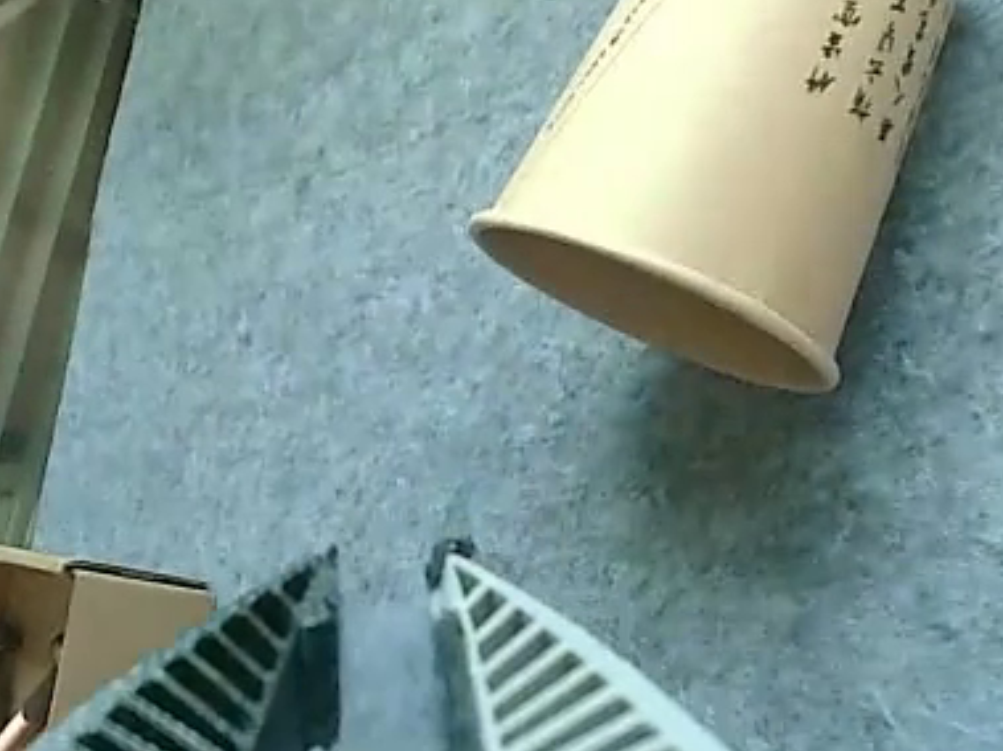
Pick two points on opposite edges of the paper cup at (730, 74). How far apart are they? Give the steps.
Physical size ≈ 5.6 cm
Endpoints: (607, 26), (906, 142)
Size in the image = √((906 − 607)² + (142 − 26)²) = 321 px
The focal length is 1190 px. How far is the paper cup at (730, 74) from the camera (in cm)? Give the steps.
Depth = focal length × physical size ÷ size in the image = 1190 × 5.6 ÷ 321 = 20.8 cm
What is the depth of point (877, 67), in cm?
20.0
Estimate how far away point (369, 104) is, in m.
0.380
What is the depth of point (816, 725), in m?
0.221
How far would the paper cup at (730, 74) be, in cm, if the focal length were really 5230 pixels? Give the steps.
Depth = focal length × physical size ÷ size in the image = 5230 × 5.6 ÷ 321 = 91.2 cm
